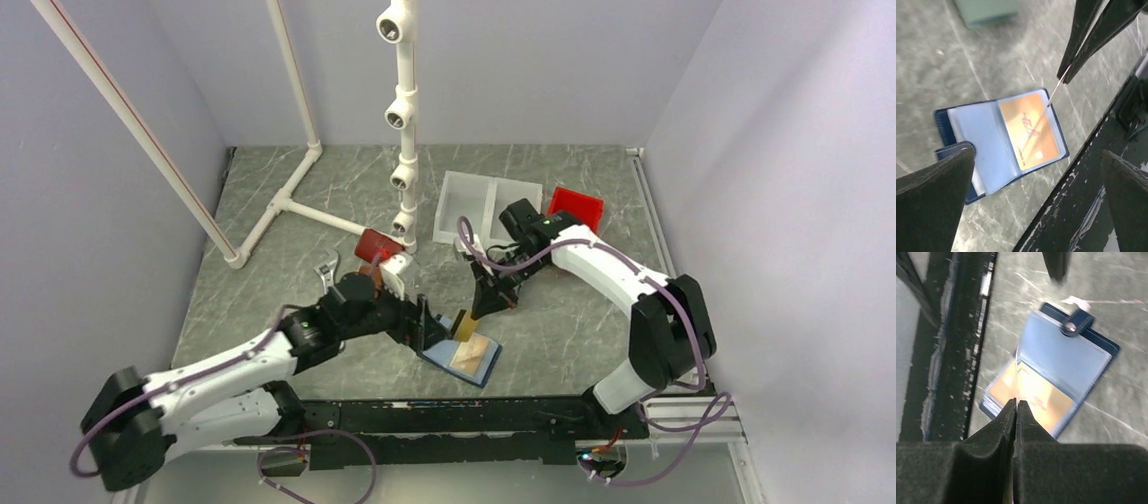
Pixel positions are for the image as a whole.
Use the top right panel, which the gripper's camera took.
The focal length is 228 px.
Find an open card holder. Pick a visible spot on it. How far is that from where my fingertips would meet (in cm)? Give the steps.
Where the fingertips would meet: at (1036, 153), depth: about 14.9 cm
Open card holder: at (981, 138), depth: about 24.0 cm
Forward = object depth - fingertip depth = 24.0 - 14.9 = 9.1 cm
Right of the fingertips: about -6.2 cm
Down from the fingertips: about -0.5 cm
Straight-line distance = sqrt(forward^2 + right^2 + down^2) = sqrt(9.1^2 + (-6.2)^2 + (-0.5)^2) = 11.0 cm
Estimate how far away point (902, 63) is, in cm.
24.2
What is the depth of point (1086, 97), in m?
0.374
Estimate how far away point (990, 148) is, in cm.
24.7
